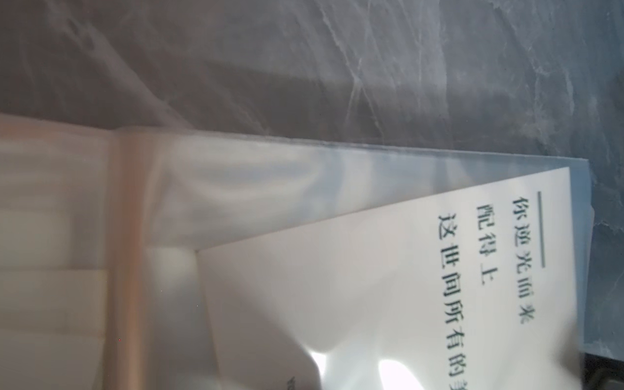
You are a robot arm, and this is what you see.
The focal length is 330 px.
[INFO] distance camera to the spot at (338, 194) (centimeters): 9.8
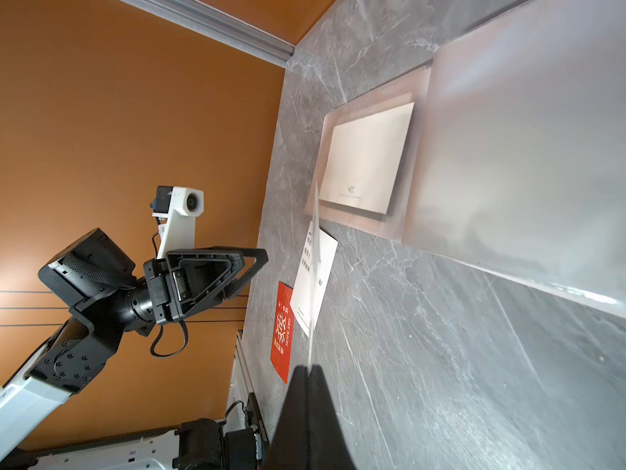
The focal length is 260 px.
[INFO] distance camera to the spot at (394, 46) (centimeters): 28.5
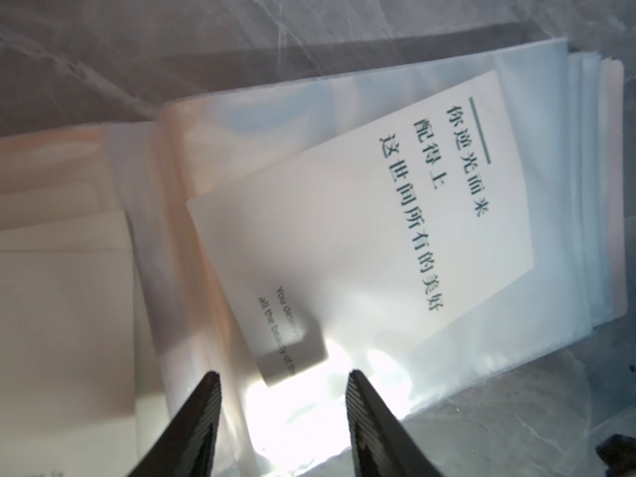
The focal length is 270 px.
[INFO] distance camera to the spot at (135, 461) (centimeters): 9.2
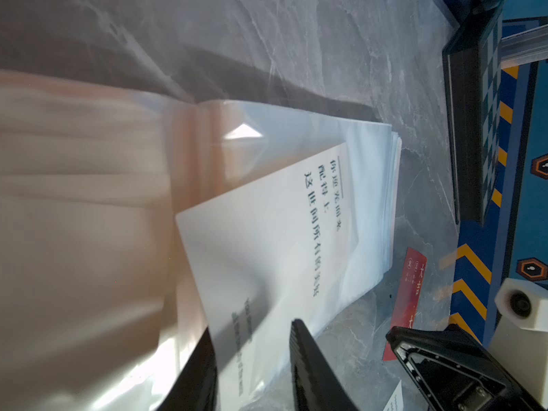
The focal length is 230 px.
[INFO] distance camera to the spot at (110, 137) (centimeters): 7.8
